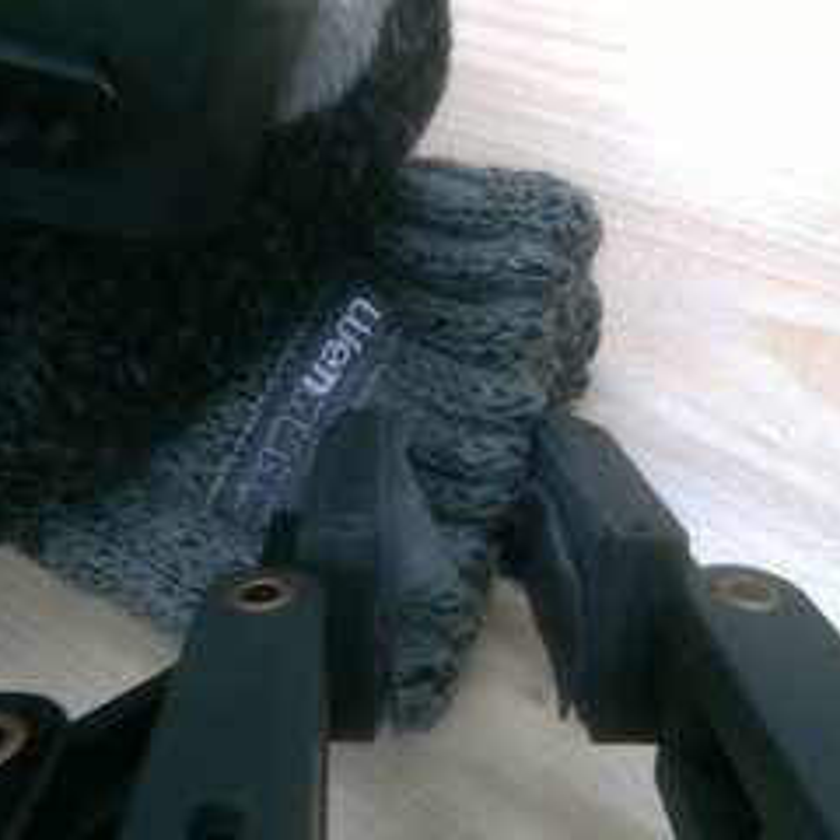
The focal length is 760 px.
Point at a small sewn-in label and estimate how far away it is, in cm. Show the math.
Location: (323, 376)
Edge pixels: (237, 521), (374, 293)
Apparent size = √((374 − 237)² + (521 − 293)²) = 266 px
True size ≈ 3.6 cm
Distance from the camera = focal length × true size ÷ apparent size = 760 × 3.6 ÷ 266 = 10.3 cm
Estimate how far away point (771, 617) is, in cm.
6.5
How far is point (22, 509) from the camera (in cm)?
10.7
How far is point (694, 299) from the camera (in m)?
0.140
